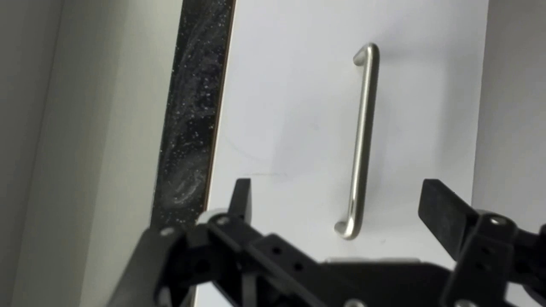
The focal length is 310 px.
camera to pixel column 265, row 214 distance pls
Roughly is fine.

19 centimetres or so.

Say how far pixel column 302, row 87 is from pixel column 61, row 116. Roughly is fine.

Somewhere around 87 centimetres.

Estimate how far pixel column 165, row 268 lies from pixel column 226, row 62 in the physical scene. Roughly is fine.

It comes to 14 centimetres.

